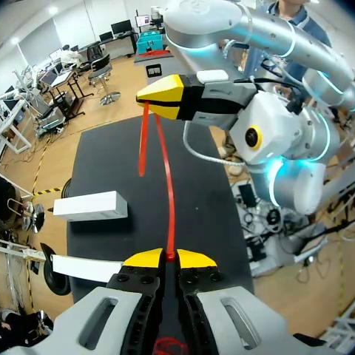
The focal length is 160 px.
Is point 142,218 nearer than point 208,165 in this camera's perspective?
Yes

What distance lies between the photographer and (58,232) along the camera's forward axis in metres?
1.27

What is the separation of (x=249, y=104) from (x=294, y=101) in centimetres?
5.7

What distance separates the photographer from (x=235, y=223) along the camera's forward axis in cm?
51.3

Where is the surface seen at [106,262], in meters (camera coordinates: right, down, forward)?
(-0.200, 0.242, 0.365)

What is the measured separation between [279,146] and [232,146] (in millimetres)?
1388

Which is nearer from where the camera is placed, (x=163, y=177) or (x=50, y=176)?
(x=163, y=177)

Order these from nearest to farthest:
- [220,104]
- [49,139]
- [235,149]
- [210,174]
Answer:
[220,104] → [210,174] → [235,149] → [49,139]

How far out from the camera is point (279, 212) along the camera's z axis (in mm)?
1036

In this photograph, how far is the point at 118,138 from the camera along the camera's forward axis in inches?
28.31

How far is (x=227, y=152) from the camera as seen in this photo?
1.47 m

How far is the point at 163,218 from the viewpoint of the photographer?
534 mm

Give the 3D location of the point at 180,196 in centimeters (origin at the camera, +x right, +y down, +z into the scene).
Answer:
(1.0, 7.1, 56.8)

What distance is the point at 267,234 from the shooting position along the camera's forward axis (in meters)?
1.05

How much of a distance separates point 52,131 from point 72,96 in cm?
94.5

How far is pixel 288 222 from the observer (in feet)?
3.29

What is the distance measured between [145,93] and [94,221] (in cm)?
55.1

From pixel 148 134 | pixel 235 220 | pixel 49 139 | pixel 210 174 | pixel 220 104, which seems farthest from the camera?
pixel 49 139

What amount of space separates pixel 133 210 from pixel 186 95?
19.05 inches

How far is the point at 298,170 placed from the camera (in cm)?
22.1

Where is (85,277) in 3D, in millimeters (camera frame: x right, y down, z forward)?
(-271, 298, 338)

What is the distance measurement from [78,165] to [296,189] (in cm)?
83.5

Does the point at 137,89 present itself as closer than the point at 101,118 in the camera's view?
No
